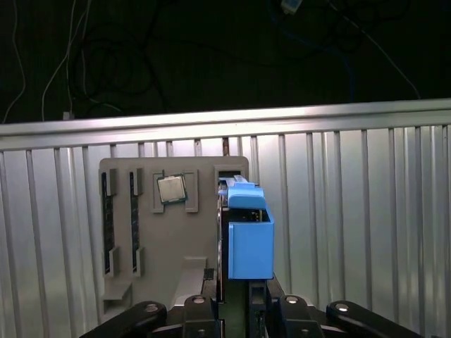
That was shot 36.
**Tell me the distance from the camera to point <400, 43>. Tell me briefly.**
123.6 centimeters, roughly.

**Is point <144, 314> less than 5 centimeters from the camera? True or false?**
false

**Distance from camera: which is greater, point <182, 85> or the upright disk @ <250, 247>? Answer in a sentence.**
The farther one is point <182, 85>.

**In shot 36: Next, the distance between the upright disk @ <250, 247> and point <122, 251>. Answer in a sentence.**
That's roughly 32.0 centimeters.

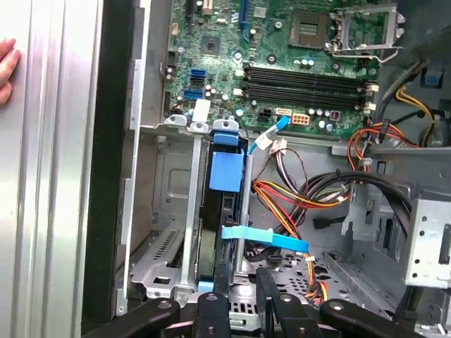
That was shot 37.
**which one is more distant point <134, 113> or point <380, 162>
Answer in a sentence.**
The more distant is point <380, 162>.

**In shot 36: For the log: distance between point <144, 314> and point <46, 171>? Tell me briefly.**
Straight line: 37.5 centimeters.

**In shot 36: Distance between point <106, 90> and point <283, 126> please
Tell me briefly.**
About 106.0 centimeters.

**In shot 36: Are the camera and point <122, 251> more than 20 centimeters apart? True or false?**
true

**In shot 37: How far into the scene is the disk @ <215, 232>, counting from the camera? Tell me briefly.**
19.8 centimeters from the camera.

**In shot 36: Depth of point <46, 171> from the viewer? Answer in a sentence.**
It's roughly 39.3 centimeters from the lens.

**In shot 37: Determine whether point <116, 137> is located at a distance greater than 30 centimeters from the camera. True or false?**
false

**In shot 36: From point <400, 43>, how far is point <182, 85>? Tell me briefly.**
About 99.9 centimeters, straight-line.

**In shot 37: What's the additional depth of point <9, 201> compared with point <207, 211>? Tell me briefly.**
15.7 centimeters farther.

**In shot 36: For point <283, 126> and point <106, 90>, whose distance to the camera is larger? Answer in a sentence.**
I'd go with point <106, 90>.

